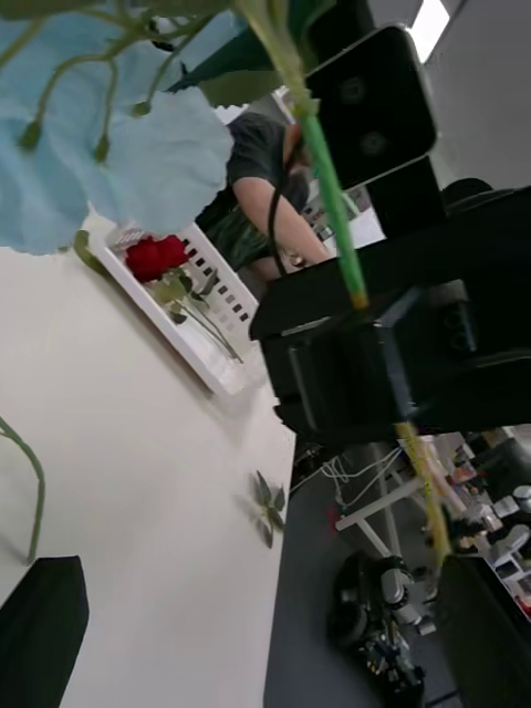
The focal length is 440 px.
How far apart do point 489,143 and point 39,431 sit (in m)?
4.87

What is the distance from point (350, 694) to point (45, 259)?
2071 millimetres

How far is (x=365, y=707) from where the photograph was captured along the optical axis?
72.09 inches

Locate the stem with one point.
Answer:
[436,519]

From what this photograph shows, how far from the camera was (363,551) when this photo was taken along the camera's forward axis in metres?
2.45

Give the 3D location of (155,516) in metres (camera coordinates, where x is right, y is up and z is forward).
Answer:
(-0.118, -0.177, 0.473)

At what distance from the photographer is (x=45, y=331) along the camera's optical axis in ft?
1.65

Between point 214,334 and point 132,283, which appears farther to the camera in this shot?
point 214,334

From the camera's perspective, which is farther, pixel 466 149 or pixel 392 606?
pixel 466 149

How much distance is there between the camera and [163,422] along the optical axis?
59.1 cm

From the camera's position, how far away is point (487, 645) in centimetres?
8.1

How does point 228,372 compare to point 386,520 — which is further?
point 386,520

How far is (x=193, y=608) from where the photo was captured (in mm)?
440

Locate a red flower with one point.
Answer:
(156, 256)

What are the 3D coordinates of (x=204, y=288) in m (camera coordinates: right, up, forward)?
(-0.125, 0.141, 0.926)

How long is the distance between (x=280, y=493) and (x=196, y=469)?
0.20m

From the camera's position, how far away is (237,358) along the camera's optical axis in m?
0.92

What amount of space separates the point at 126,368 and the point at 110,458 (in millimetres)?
155

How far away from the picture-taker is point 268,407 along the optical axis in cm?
94.1
